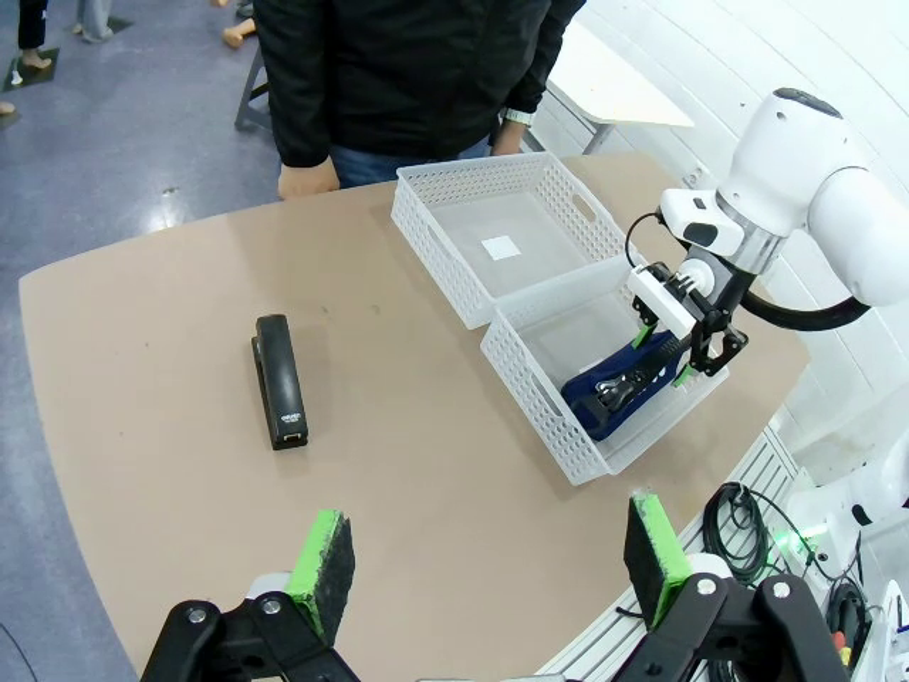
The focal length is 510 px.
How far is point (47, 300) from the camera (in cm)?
39.9
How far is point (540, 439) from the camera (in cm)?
55.4
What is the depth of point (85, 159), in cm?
150.0
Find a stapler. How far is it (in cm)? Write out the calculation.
Pixel: (280, 382)
Edge pixels: (266, 315), (291, 448)
Size in pixels = √((291 − 266)² + (448 − 315)²) = 135 px
Actual size ≈ 12.1 cm
Distance from the camera = focal length × actual size / size in pixels = 510 × 12.1 / 135 = 45.7 cm
